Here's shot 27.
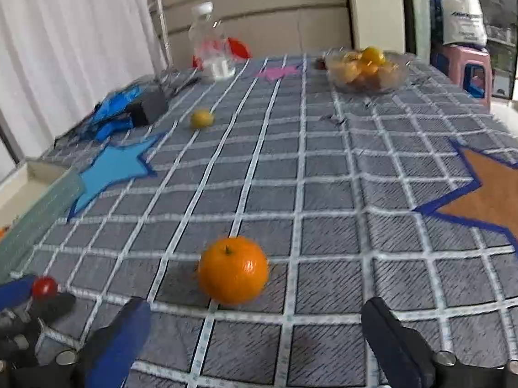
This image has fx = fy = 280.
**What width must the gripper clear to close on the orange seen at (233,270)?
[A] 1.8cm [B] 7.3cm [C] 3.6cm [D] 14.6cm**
[C] 3.6cm

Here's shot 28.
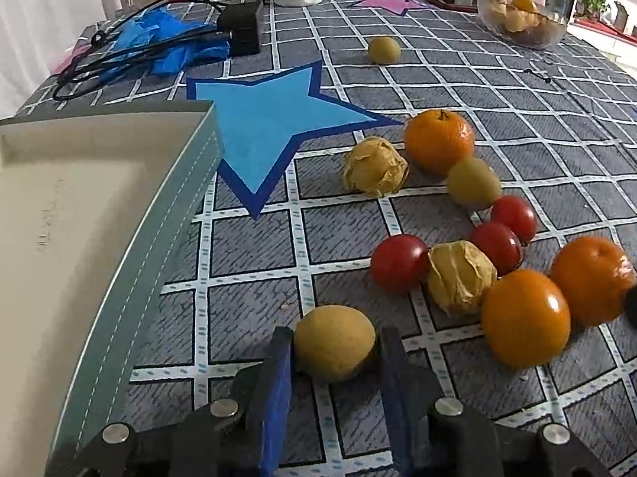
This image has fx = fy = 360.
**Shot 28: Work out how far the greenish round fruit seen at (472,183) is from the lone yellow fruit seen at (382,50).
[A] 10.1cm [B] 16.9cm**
[B] 16.9cm

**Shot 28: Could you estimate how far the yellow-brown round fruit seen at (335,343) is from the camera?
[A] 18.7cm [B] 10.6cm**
[B] 10.6cm

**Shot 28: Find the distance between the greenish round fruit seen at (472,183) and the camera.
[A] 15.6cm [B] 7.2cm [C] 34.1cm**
[A] 15.6cm

